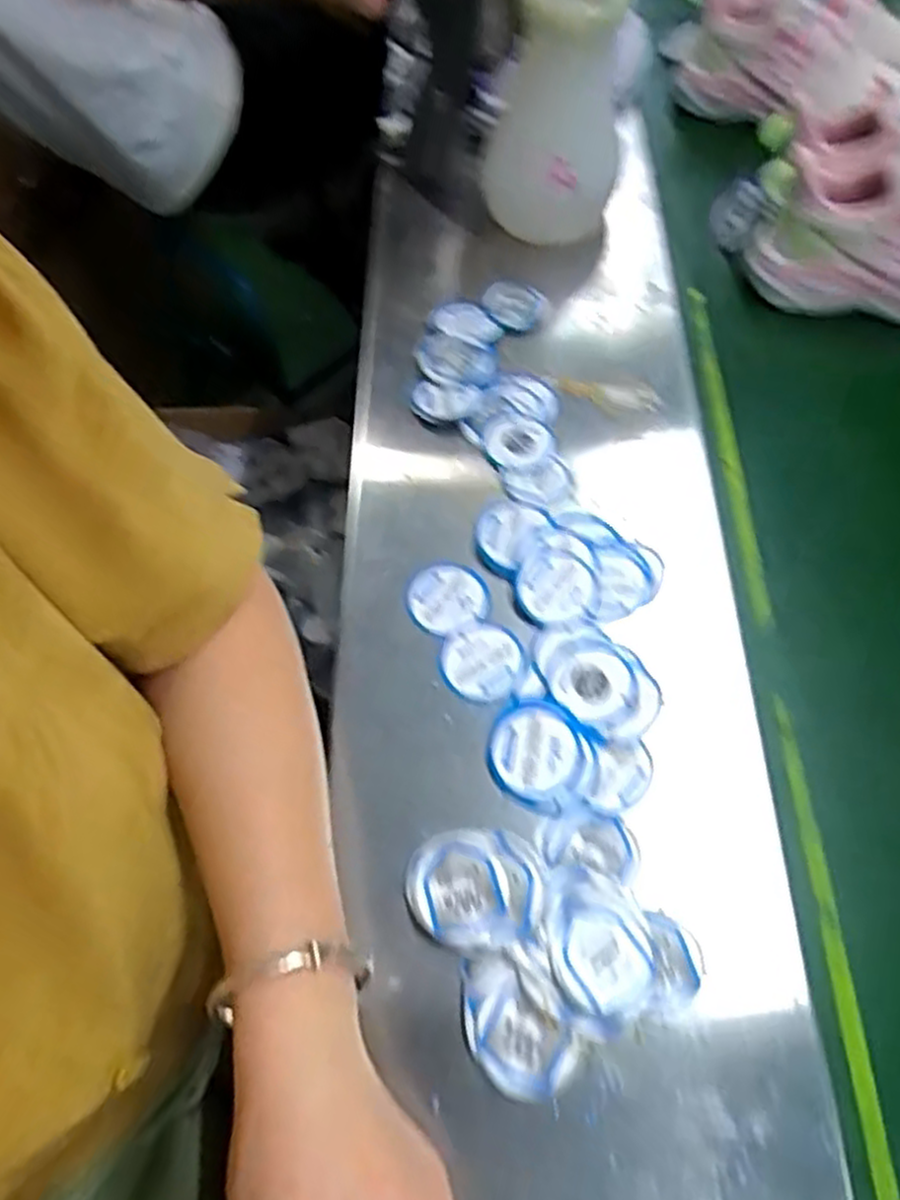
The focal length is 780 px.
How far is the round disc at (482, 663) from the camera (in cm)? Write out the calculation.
Edges: (439, 663), (525, 663)
Physical size ≈ 5.0 cm
Apparent size = 525 - 439 = 86 px
Depth = focal length × physical size / apparent size = 780 × 5.0 / 86 = 45.3 cm
